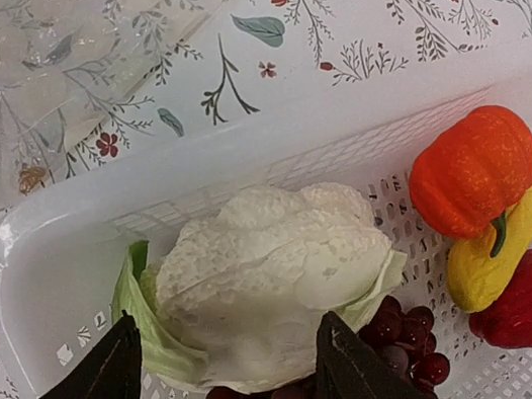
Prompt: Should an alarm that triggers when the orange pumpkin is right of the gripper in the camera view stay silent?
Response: no

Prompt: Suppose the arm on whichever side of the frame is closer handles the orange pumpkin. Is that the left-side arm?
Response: no

